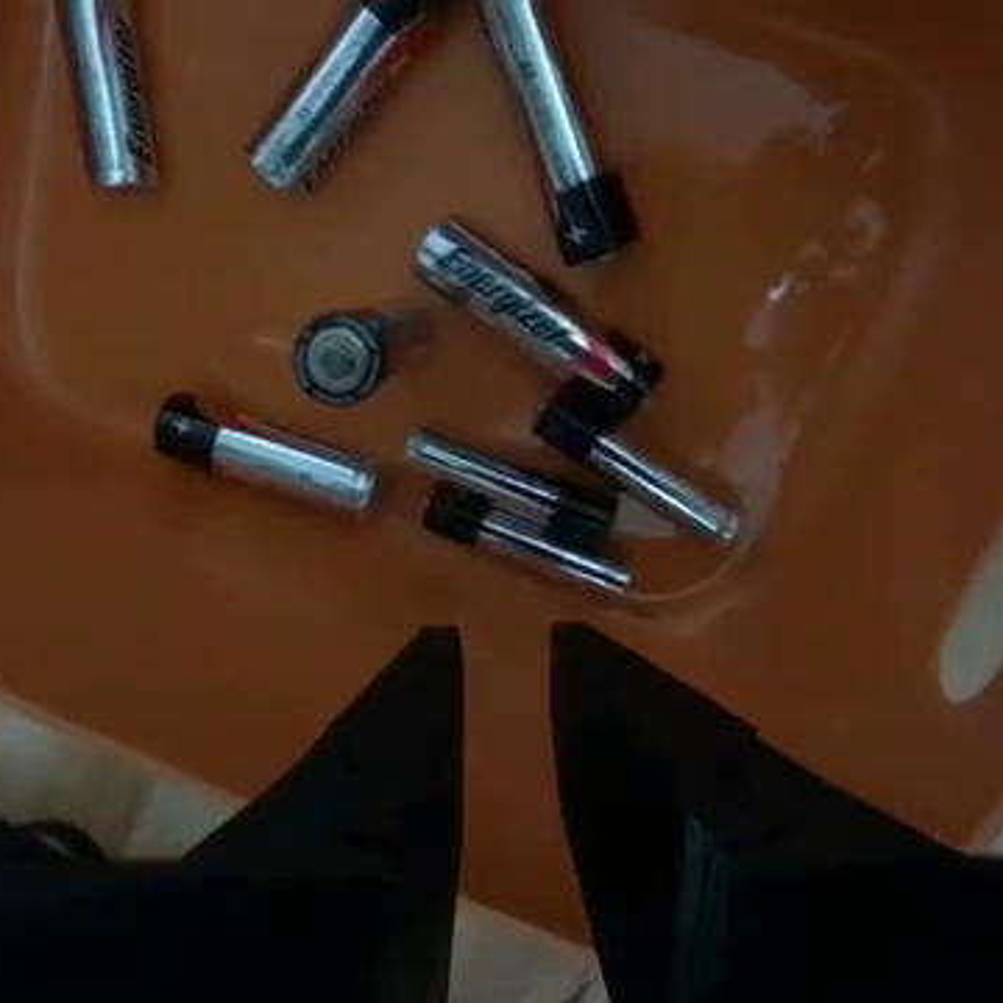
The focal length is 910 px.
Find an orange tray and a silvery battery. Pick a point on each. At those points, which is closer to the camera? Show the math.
Orange tray: at (965, 190), depth ≈ 14.7 cm
Silvery battery: at (104, 45), depth ≈ 16.7 cm
Compare the depths: 14.7 < 16.7
Closer to the camera: orange tray
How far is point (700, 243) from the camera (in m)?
0.16
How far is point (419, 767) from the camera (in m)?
0.07
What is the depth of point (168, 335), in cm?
19.2
